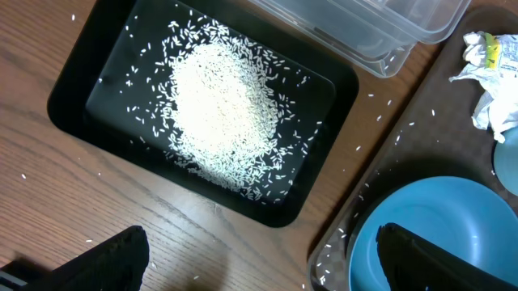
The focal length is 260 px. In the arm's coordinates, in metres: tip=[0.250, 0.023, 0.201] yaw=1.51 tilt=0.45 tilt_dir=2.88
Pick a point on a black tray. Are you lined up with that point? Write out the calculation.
Black tray: pixel (87, 109)
Going straight down, the gripper lands at: (242, 171)
Offset right in the picture ≈ -0.171 m
Offset up in the picture ≈ 0.069 m
Picture right, in the arm's axes = (cos(yaw), sin(yaw)) = (cos(1.51), sin(1.51)) = (0.061, 0.998)
Picture up, in the arm's axes = (-sin(yaw), cos(yaw)) = (-0.998, 0.061)
Move = offset right * picture right + offset up * picture up = -0.171 * (0.061, 0.998) + 0.069 * (-0.998, 0.061) = (-0.079, -0.166) m
Target = tip + move = (0.250, 0.023) + (-0.079, -0.166) = (0.171, -0.143) m
Distance to move = sqrt((-0.079)^2 + (-0.166)^2) = 0.184 m
Lined up (within 0.02 m)? 0.184 >= 0.02, so no
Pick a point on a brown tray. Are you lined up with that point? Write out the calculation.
Brown tray: pixel (441, 148)
Going straight down, the gripper lands at: (242, 171)
Offset right in the picture ≈ 0.243 m
Offset up in the picture ≈ 0.028 m
Picture right, in the arm's axes = (cos(yaw), sin(yaw)) = (cos(1.51), sin(1.51)) = (0.061, 0.998)
Picture up, in the arm's axes = (-sin(yaw), cos(yaw)) = (-0.998, 0.061)
Move = offset right * picture right + offset up * picture up = 0.243 * (0.061, 0.998) + 0.028 * (-0.998, 0.061) = (-0.013, 0.244) m
Target = tip + move = (0.250, 0.023) + (-0.013, 0.244) = (0.237, 0.267) m
Distance to move = sqrt((-0.013)^2 + 0.244^2) = 0.244 m
Lined up (within 0.02 m)? 0.244 >= 0.02, so no
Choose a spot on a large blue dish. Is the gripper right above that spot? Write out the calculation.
Large blue dish: pixel (447, 208)
Going straight down, the gripper lands at: (242, 171)
Offset right in the picture ≈ 0.247 m
Offset up in the picture ≈ -0.046 m
Picture right, in the arm's axes = (cos(yaw), sin(yaw)) = (cos(1.51), sin(1.51)) = (0.061, 0.998)
Picture up, in the arm's axes = (-sin(yaw), cos(yaw)) = (-0.998, 0.061)
Move = offset right * picture right + offset up * picture up = 0.247 * (0.061, 0.998) + (-0.046) * (-0.998, 0.061) = (0.061, 0.244) m
Target = tip + move = (0.250, 0.023) + (0.061, 0.244) = (0.311, 0.267) m
Distance to move = sqrt(0.061^2 + 0.244^2) = 0.252 m
Lined up (within 0.02 m)? 0.252 >= 0.02, so no
